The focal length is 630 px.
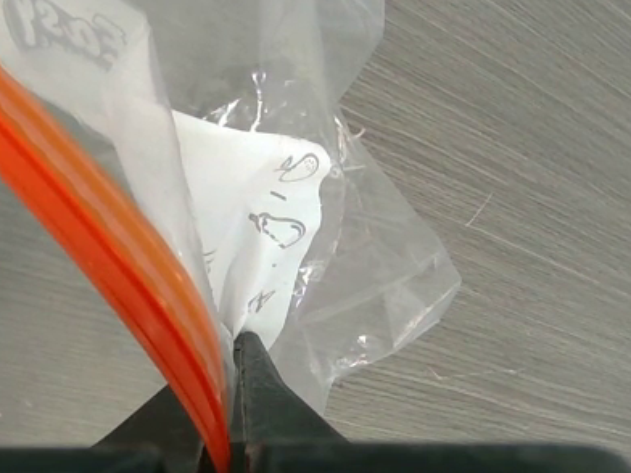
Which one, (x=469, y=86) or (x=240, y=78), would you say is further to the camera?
(x=469, y=86)

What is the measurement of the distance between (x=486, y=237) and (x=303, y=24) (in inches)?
6.27

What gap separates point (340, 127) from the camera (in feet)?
1.041

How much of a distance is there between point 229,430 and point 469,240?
11.65 inches

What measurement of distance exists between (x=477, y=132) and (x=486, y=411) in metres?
0.158

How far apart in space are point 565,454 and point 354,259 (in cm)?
27.8

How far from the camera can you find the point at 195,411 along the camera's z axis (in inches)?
3.53

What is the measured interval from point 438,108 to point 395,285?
0.329ft

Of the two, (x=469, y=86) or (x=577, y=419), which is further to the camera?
(x=577, y=419)

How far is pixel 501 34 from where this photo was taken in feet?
1.257

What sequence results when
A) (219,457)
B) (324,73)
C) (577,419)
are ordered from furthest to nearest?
(577,419), (324,73), (219,457)

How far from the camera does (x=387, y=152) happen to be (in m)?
0.335

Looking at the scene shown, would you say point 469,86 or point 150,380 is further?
point 469,86

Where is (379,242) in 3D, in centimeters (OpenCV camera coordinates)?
(3.1, 0.3, 32.7)

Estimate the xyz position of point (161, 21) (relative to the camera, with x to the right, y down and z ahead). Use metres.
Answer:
(-0.066, -0.092, 0.270)

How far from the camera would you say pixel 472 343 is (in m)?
0.366

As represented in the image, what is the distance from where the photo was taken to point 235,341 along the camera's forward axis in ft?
0.438

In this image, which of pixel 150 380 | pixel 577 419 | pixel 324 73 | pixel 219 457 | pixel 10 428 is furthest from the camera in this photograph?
pixel 577 419

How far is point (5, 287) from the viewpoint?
229 millimetres

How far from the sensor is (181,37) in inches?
10.81

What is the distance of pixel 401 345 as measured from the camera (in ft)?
1.094

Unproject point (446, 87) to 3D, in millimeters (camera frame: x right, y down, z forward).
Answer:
(70, -81, 359)

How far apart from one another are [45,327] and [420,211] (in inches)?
7.90
